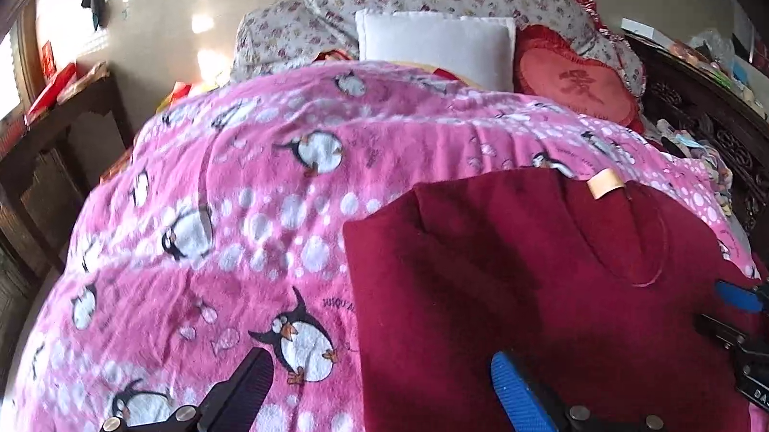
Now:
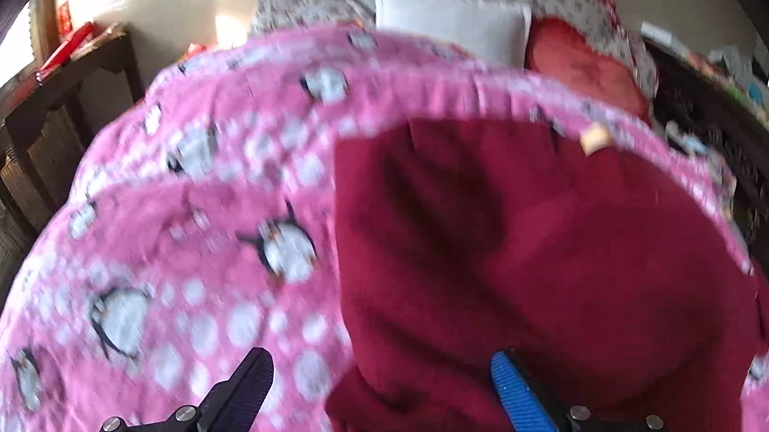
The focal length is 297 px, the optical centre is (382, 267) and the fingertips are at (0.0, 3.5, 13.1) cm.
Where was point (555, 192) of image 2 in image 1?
[570, 248]
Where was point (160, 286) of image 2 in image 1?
[179, 387]
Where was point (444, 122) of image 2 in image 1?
[450, 183]
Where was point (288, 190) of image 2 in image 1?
[295, 278]
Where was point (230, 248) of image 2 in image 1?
[243, 345]
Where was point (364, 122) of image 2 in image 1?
[365, 192]
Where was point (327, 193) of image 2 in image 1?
[336, 279]
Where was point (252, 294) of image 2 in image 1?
[277, 398]
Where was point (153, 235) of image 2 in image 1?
[161, 331]
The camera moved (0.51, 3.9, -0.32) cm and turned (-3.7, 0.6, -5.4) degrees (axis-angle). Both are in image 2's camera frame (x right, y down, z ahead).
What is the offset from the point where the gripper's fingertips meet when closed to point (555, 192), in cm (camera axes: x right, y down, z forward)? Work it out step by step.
In image 1: (570, 248)
Lens distortion: too large to triangulate
Estimated depth ~ 16.6 cm
Right of the camera ~ 11.3 cm
Down from the camera ~ -4.9 cm
From the fingertips = (right, down, depth) - fingertips = (11.3, -4.9, 16.6) - (0.0, 3.5, 13.1) = (11.3, -8.4, 3.5) cm
Would closing now pinch that exact spot? no
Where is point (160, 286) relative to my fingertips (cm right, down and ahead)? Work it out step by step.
In image 1: (179, 387)
Lens distortion: too large to triangulate
Estimated depth ~ 13.8 cm
Right of the camera ~ -13.0 cm
Down from the camera ~ 1.1 cm
From the fingertips = (right, down, depth) - fingertips = (-13.0, 1.1, 13.8) - (0.0, 3.5, 13.1) = (-13.0, -2.4, 0.7) cm
Would closing now pinch that exact spot? no
